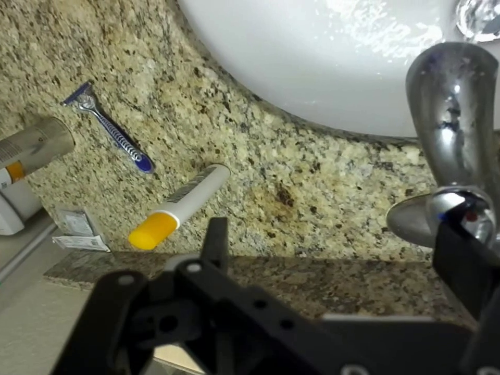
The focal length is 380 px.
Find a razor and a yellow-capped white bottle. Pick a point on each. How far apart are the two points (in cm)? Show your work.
Razor: pixel (112, 129), depth ≈ 44.8 cm
Yellow-capped white bottle: pixel (196, 198), depth ≈ 35.0 cm
Gap across the image ≈ 13.9 cm
Depth gap = 44.8 - 35.0 = 9.8 cm
Total distance = √(gap across the image² + depth gap²) = √(13.9² + 9.8²) = 17.0 cm
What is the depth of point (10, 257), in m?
1.006
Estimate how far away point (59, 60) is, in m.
0.445
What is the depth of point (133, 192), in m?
0.518
